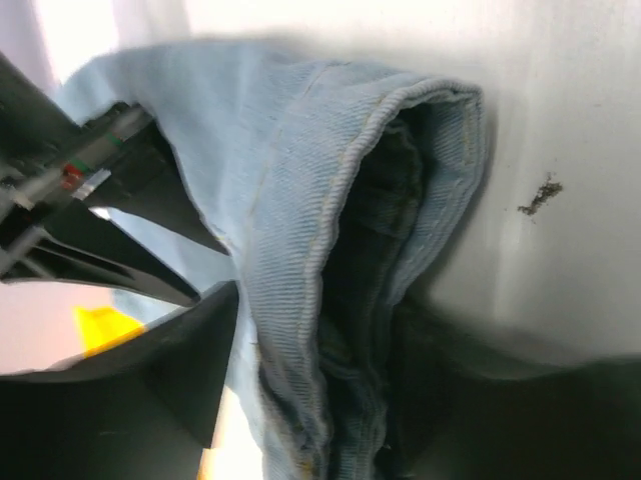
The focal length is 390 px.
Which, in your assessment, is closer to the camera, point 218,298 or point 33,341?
point 218,298

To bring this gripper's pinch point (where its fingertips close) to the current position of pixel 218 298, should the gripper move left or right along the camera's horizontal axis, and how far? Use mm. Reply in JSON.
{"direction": "left", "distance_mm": 27}

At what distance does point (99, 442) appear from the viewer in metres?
0.059

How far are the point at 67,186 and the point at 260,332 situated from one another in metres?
0.126

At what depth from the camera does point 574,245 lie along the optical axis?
0.093 metres

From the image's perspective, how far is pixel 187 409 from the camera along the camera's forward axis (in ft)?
0.297

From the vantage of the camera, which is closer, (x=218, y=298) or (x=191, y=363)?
(x=191, y=363)

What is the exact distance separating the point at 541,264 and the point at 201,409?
9.5 cm

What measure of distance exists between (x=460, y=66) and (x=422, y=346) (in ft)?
0.239

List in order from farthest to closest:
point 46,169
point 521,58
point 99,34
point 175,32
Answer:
point 99,34
point 175,32
point 46,169
point 521,58

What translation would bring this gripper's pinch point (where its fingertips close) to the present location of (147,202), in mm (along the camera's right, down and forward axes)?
(-86, -39, 55)

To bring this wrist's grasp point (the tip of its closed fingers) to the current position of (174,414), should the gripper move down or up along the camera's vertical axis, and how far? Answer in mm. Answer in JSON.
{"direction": "down", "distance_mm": 20}

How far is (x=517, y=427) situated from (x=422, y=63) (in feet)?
0.320

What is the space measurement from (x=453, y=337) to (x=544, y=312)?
0.104 ft

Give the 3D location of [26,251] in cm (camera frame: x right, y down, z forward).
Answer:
(-14.3, 0.3, 18.7)

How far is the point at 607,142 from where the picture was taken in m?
0.083

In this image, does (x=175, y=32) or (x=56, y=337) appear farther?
(x=56, y=337)

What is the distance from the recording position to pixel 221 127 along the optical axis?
0.148m

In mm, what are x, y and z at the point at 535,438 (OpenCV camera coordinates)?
(24, 22, 44)

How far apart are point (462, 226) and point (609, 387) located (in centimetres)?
8.5

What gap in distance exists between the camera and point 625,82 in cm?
7.8

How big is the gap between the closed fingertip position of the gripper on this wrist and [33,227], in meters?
0.124

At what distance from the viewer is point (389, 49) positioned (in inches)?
4.64

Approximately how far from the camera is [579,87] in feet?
0.274

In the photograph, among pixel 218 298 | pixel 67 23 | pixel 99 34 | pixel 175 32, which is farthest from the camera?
pixel 67 23

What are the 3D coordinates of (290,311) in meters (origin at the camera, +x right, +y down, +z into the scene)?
(-0.008, 0.016, 0.094)

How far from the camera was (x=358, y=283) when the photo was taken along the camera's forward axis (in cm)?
12.2
